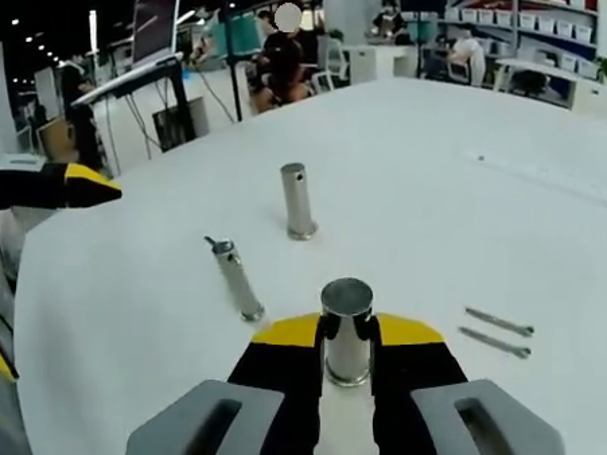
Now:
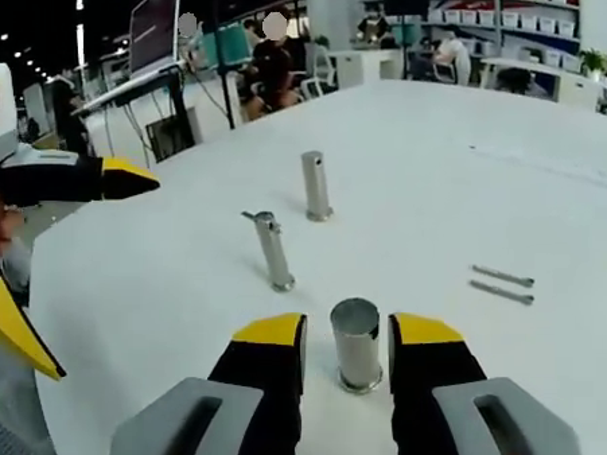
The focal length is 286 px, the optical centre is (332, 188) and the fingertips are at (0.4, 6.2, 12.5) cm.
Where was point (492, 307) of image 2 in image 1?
[484, 358]
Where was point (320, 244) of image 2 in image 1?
[300, 265]
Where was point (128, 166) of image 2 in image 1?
[91, 174]
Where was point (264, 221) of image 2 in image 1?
[223, 252]
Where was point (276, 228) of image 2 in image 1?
[236, 260]
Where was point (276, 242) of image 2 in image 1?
[238, 274]
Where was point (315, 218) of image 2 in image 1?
[297, 237]
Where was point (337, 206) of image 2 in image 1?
[322, 223]
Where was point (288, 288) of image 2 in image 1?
[257, 318]
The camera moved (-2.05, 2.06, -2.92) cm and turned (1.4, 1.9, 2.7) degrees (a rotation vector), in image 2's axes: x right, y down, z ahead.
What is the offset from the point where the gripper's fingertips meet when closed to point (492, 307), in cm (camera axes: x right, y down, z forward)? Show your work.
Same point in image 1: (484, 358)
Lens distortion: too large to triangulate
Depth by eye: about 16.1 cm
Right of the camera: about 10.9 cm
Down from the camera: about 8.1 cm
Offset = (right, down, depth) - fingertips = (10.9, 8.1, 16.1) - (0.4, 6.2, 12.5) = (10.5, 1.9, 3.6) cm
Between the fingers? no
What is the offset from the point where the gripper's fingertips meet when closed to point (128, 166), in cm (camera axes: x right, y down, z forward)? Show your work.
Same point in image 1: (91, 174)
Lens distortion: too large to triangulate
Depth by eye: about 17.0 cm
Right of the camera: about -15.0 cm
Down from the camera: about -1.6 cm
Offset = (right, down, depth) - fingertips = (-15.0, -1.6, 17.0) - (0.4, 6.2, 12.5) = (-15.4, -7.8, 4.5) cm
Between the fingers? no
